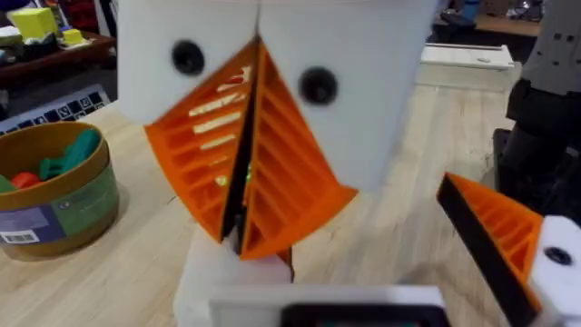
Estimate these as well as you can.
* **camera-to-point 397,35 distance:** 9.4 centimetres
* **point 429,141 depth:** 52.9 centimetres
* **point 354,250 depth (from camera):** 35.8 centimetres
* **spatial distance point 76,34 to point 429,141:** 153.1 centimetres
* **distance between point 397,35 and point 329,116:** 3.1 centimetres
* **sensor-to-point 329,116 distance:** 10.9 centimetres
* **real distance point 354,250 to point 428,198:** 13.3 centimetres
* **point 428,198 distance from lens:** 42.1 centimetres
